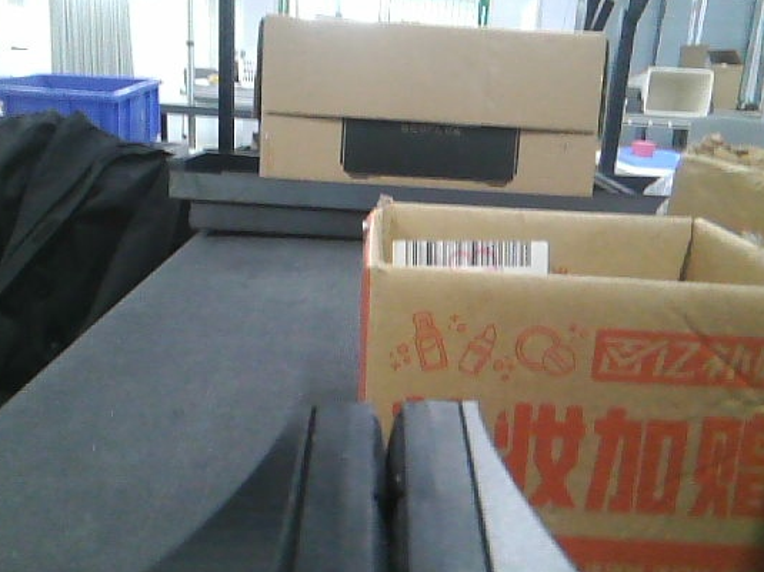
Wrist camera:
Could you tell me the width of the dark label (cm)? 7.4 centimeters
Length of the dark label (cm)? 23.4 centimeters
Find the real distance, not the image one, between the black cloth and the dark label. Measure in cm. 66.1 centimeters
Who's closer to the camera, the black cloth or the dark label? the dark label
